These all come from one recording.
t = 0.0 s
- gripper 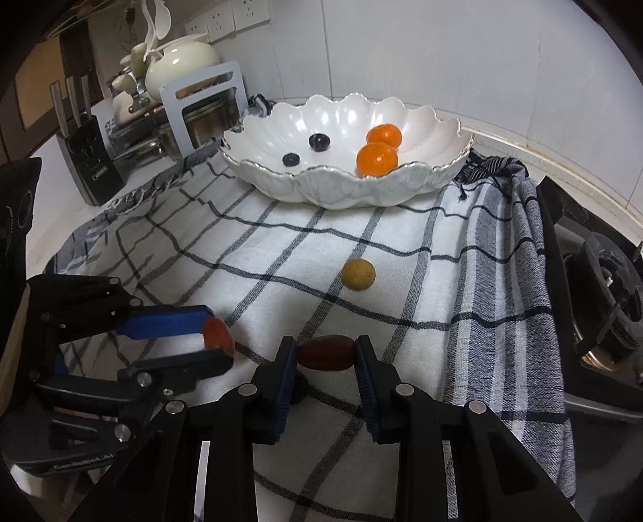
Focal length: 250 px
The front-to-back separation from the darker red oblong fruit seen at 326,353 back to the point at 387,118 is one hundred ninety-five millimetres.
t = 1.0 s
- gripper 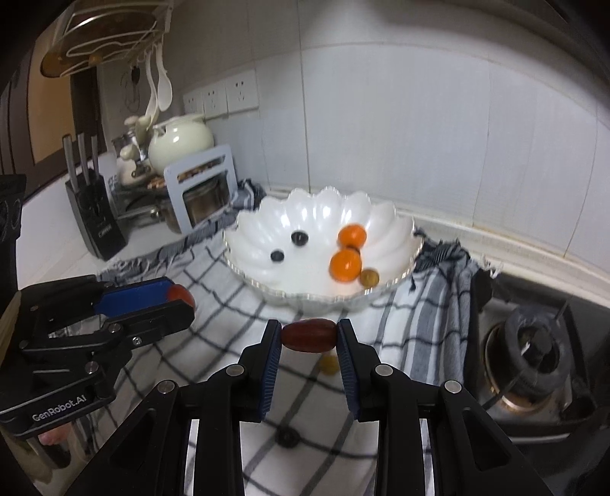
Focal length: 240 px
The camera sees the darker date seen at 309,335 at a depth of one hundred eighteen millimetres.
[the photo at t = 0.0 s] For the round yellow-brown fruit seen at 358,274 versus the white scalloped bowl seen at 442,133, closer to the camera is the round yellow-brown fruit.
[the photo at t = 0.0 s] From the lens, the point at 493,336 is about one hundred thirty-one millimetres away.
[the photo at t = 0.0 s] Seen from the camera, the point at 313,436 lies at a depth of one hundred seventeen millimetres.
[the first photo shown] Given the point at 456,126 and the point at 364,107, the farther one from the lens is the point at 364,107.
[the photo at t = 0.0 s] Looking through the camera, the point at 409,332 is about one hundred forty-nine millimetres away.
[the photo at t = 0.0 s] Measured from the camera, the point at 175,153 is three hundred ninety-three millimetres away.
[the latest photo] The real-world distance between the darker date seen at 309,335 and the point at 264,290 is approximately one hundred thirty millimetres.
